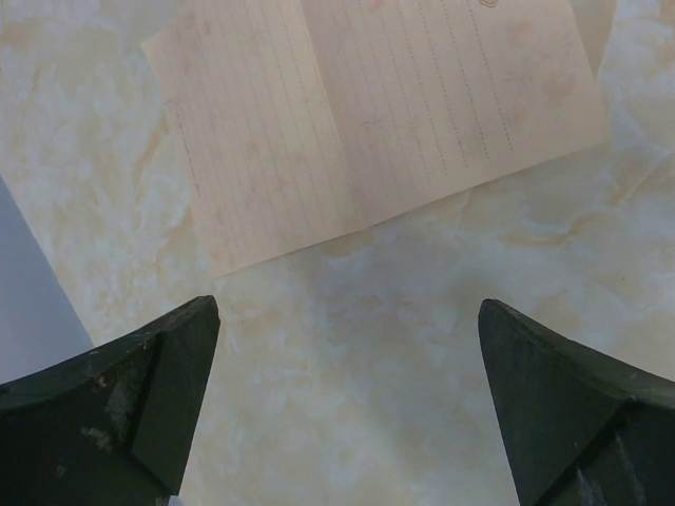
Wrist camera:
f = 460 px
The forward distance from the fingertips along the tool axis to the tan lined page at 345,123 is 9.3 cm.
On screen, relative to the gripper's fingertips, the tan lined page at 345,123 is higher.
